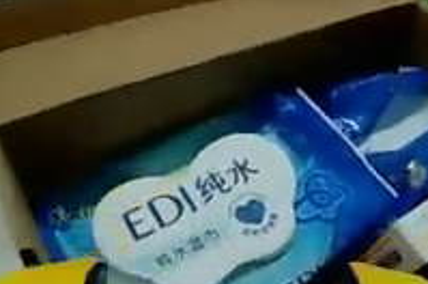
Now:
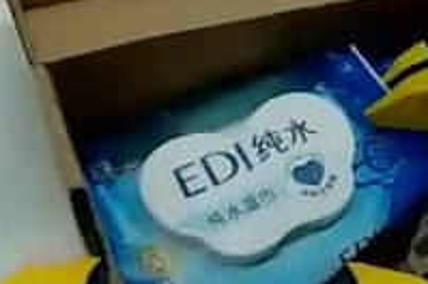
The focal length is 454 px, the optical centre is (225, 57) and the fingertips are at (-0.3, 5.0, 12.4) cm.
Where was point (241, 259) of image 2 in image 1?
out of view
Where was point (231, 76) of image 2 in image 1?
[174, 120]
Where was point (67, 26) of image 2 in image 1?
[18, 78]
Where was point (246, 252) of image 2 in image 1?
out of view
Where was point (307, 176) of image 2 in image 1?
[248, 215]
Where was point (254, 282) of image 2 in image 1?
out of view
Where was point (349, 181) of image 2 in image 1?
[291, 218]
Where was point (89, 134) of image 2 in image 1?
[42, 183]
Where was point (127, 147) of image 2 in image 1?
[80, 193]
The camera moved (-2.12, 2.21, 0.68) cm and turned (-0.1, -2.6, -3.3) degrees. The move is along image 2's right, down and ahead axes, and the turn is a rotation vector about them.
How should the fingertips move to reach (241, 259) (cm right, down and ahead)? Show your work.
Match in image 1: out of view, so can't triangulate
Depth by eye: about 18.2 cm
Right of the camera: about 0.7 cm
Down from the camera: about 8.7 cm
From the fingertips = (right, down, depth) - fingertips = (0.7, 8.7, 18.2) - (-0.3, 5.0, 12.4) = (1.0, 3.7, 5.8) cm
Is that point where the fingertips would close? no
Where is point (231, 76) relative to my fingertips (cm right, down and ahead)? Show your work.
Match in image 1: (174, 120)
Lens distortion: small
Corrected for the turn = (174, 120) rotated by (0.1, 2.6, 3.3) degrees = (191, 116)
Parallax in x = 191 - 231 = -40 px
Pixels from centre = 191 - 225 = -34 px
Depth = (focal length * move right - pixels from centre * move ahead) / parallax = (454 * (-2.12) - (-34) * 0.68) / (-40) = (-962.48 - (-23.12)) / (-40) = -939.36 / (-40) = 23.5 cm
Right of the camera = (x - centre x) * depth / focal length = (231 - 225) * 23.5 / 454 = 0.3 cm
Down from the camera = (y - centre y) * depth / focal length = (76 - 57) * 23.5 / 454 = 1.0 cm
From the fingertips = (right, down, depth) - fingertips = (0.3, 1.0, 23.5) - (-0.3, 5.0, 12.4) = (0.6, -4.0, 11.1) cm
Is that point where the fingertips would close? no
